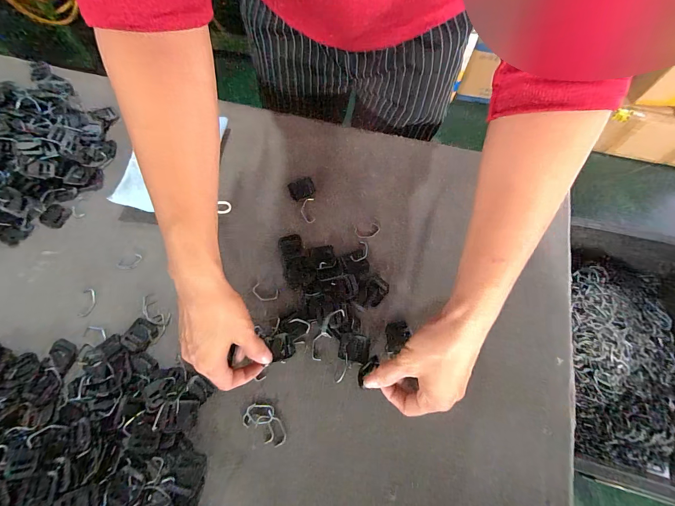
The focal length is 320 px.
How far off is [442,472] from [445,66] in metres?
0.48

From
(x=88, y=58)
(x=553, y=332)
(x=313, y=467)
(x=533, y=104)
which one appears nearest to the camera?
(x=533, y=104)

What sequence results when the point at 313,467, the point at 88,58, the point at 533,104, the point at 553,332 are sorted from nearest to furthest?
1. the point at 533,104
2. the point at 313,467
3. the point at 553,332
4. the point at 88,58

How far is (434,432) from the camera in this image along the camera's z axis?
0.34m

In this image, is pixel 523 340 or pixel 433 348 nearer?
pixel 433 348

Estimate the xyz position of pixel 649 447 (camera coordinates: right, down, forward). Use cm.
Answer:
(45.0, 28.0, 45.7)

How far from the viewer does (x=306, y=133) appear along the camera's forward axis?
486 millimetres

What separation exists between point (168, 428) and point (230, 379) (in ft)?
0.29

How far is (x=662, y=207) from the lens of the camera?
1259mm

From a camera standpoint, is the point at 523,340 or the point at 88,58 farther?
the point at 88,58

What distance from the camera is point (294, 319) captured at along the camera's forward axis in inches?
14.59

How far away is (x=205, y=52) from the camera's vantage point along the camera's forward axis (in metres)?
0.27

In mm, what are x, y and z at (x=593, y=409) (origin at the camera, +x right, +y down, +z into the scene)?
(355, 217, 440)

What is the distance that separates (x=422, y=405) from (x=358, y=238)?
0.21 metres

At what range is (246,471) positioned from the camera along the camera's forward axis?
1.052ft

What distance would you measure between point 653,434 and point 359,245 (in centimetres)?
50.9

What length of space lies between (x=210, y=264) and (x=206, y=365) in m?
0.09

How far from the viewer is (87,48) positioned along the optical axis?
1.29 meters

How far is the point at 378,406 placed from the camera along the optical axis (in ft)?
1.13

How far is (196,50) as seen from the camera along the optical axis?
0.26 meters

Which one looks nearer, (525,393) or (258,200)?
(525,393)

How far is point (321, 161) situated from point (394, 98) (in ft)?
0.46

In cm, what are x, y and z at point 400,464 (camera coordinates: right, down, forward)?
(6.6, 22.2, 33.2)
